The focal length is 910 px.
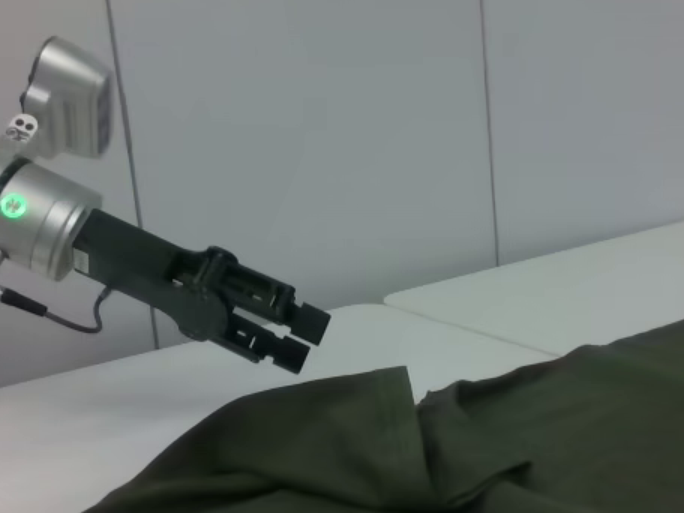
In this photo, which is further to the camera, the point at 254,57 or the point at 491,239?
the point at 491,239

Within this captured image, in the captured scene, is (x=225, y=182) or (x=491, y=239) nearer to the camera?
(x=225, y=182)

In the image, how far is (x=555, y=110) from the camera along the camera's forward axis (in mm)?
1034

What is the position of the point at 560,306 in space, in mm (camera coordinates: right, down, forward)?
(196, 45, 819)

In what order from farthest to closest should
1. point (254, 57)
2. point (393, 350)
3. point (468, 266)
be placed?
point (468, 266), point (254, 57), point (393, 350)

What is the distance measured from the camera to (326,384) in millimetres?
541

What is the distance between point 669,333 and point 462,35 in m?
0.407

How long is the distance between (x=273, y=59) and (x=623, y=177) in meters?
0.471

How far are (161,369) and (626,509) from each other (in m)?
0.420

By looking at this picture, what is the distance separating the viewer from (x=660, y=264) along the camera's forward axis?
0.945m

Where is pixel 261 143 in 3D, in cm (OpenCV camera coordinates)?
(-7.8, -11.0, 87.8)

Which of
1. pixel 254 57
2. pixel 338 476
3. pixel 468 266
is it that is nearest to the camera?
pixel 338 476

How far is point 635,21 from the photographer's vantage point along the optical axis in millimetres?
1063

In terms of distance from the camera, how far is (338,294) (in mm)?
942

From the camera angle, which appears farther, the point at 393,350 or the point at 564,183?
the point at 564,183

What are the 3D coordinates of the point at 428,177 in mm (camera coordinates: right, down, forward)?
(93, -85, 971)

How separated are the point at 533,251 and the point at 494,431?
1.733 ft

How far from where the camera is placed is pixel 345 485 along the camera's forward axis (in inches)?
18.89

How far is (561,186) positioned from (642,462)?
0.601 meters

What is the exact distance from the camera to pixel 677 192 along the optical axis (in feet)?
3.728

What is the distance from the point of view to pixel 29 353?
80.7cm

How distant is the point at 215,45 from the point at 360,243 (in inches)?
9.91

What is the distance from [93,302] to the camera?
0.828 meters
